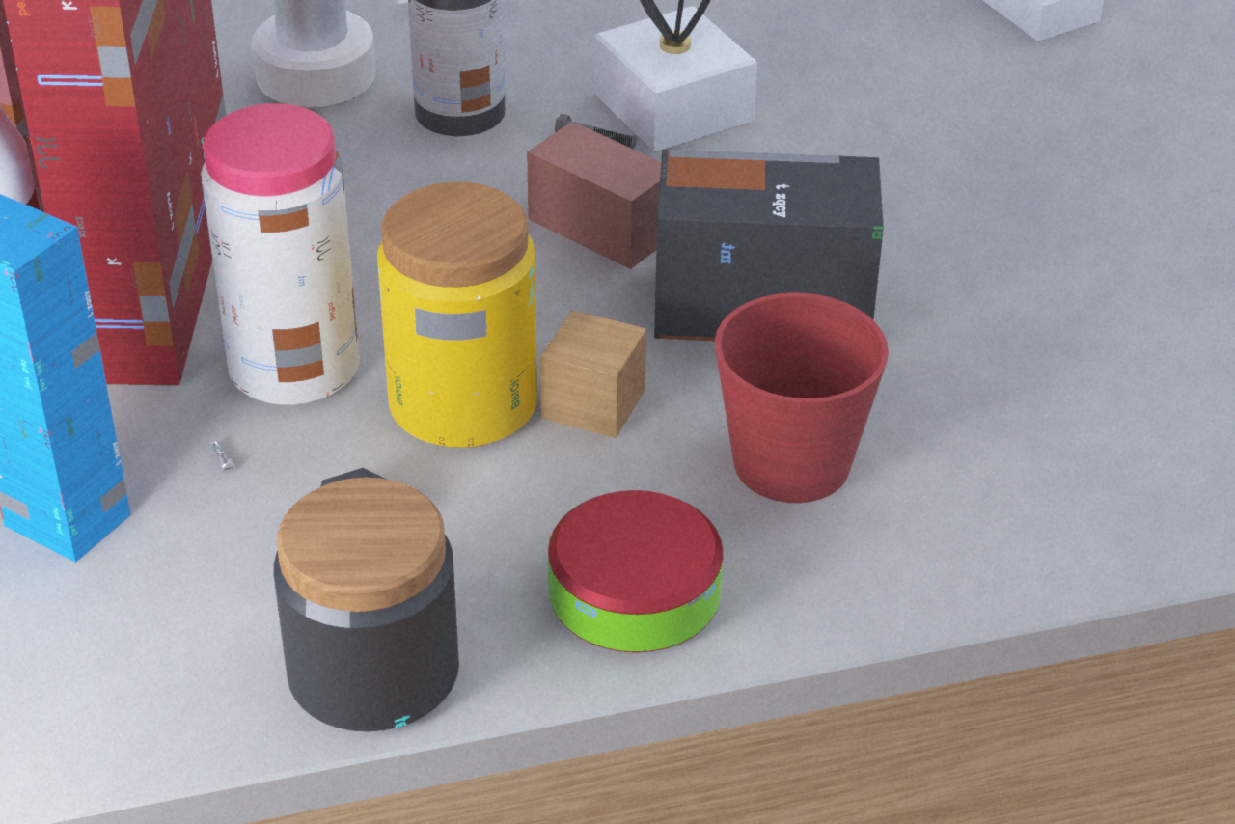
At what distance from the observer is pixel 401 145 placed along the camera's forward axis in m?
1.382

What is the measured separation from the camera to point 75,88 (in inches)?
42.44

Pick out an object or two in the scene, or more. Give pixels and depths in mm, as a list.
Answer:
- bolt (225, 461): 1145 mm
- cube (593, 373): 1150 mm

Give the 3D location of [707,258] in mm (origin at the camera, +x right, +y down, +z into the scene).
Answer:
(49, -84, 1198)

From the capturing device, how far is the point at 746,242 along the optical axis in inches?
46.86

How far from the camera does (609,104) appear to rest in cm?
141.1

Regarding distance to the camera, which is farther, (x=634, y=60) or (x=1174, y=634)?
(x=634, y=60)

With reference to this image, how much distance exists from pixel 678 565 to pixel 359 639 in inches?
6.59

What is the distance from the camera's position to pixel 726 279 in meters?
1.207

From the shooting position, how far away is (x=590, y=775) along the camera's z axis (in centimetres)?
204.7

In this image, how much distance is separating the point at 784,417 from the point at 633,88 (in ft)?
1.182

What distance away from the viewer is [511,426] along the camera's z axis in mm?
1163

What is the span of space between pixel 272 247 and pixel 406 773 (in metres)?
0.280

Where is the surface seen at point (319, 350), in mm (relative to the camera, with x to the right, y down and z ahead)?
(-158, -33, 1166)

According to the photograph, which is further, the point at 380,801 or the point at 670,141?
the point at 380,801

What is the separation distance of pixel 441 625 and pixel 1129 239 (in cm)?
54.0

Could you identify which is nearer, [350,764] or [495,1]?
[350,764]

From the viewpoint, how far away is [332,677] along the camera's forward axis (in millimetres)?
988
